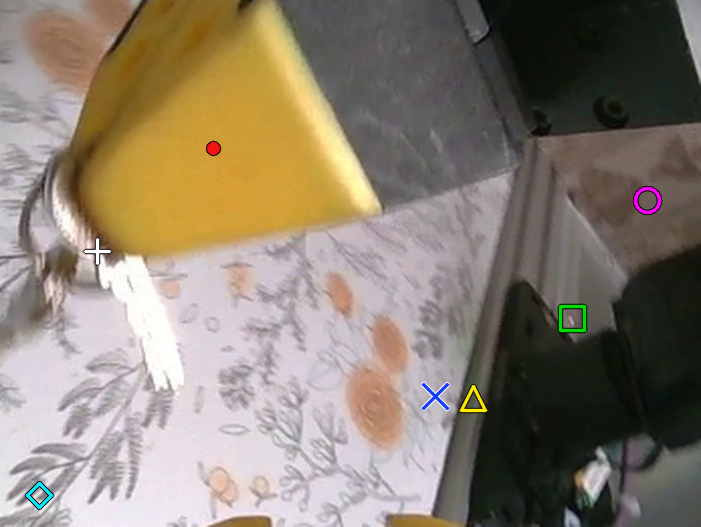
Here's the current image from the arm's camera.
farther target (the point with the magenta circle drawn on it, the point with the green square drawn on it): The point with the magenta circle drawn on it
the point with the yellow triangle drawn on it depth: 44 centimetres
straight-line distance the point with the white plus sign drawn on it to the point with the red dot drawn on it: 2 centimetres
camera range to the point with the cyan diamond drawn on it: 22 centimetres
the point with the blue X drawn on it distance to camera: 41 centimetres
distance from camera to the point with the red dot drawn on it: 11 centimetres
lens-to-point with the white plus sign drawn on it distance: 11 centimetres
